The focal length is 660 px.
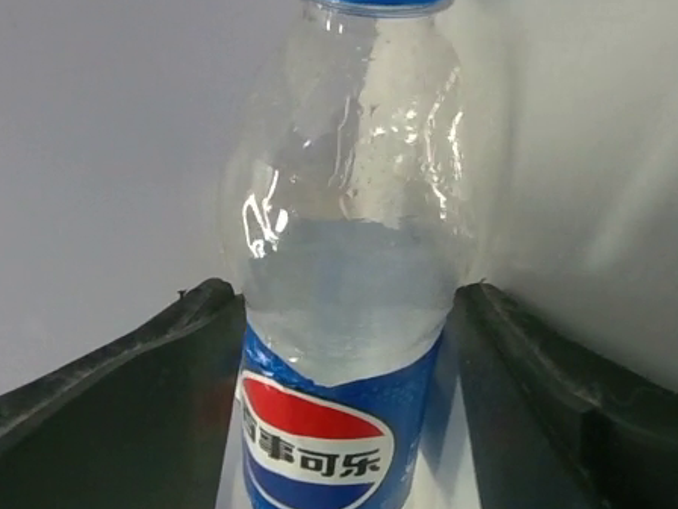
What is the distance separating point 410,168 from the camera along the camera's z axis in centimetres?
11.8

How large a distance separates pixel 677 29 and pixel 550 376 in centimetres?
4.7

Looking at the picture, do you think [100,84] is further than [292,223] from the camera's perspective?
Yes

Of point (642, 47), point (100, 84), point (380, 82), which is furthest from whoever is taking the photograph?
point (100, 84)

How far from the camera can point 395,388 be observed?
135 millimetres

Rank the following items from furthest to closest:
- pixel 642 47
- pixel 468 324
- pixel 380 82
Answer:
1. pixel 468 324
2. pixel 380 82
3. pixel 642 47

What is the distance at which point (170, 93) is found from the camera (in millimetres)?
211

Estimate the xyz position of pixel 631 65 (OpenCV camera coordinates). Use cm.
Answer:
(4.0, -2.6, 8.7)

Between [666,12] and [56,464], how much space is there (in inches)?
3.33

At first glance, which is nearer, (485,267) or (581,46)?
(581,46)

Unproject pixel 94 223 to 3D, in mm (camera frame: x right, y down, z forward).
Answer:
(-92, -12, 252)

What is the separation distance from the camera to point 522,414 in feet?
0.312

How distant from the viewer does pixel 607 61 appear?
9.1 centimetres

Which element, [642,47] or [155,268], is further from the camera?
[155,268]

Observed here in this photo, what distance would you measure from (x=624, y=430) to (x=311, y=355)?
0.073 metres

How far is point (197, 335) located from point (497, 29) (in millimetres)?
76

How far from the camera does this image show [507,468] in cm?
10.5

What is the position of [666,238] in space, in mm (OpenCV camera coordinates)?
(44, -2, 86)

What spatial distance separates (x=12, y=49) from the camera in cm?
18.3

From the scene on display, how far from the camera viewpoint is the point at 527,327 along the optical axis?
0.358 ft

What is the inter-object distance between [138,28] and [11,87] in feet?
0.138

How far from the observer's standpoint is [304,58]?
0.113 meters

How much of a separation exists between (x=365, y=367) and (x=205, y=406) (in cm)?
3.1
